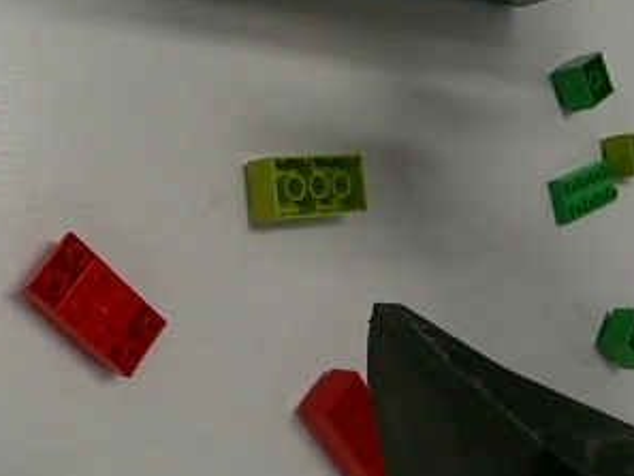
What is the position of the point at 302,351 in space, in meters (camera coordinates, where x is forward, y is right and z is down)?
(0.452, -0.009, 0.060)

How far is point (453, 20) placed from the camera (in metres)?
0.56

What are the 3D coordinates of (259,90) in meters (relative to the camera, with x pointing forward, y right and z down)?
(0.445, -0.031, -0.078)

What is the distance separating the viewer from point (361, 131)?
1.621 ft

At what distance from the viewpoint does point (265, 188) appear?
1.390ft

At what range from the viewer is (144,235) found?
0.39 m

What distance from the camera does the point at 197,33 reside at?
41.9 centimetres

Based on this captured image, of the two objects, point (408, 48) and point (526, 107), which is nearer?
point (408, 48)

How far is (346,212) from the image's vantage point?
44.8 cm

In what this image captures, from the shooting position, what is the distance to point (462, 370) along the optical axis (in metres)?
0.11

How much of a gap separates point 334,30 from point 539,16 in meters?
0.20

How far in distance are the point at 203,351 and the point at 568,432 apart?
33.0 centimetres

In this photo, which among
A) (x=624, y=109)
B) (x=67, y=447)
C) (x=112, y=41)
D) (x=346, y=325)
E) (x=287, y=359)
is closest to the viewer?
(x=67, y=447)

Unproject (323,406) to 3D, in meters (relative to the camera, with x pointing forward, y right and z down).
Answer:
(0.439, 0.002, 0.086)

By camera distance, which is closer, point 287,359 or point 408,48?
point 287,359

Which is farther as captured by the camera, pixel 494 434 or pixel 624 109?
pixel 624 109

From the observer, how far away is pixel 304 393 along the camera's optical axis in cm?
45.2

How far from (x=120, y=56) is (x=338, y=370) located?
0.20 metres

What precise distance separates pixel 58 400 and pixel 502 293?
31.8 cm

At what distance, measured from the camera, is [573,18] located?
2.132ft

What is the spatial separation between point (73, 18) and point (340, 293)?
0.21 m

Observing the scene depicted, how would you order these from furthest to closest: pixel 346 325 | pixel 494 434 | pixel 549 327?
pixel 549 327
pixel 346 325
pixel 494 434

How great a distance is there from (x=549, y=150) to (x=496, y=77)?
0.07 meters
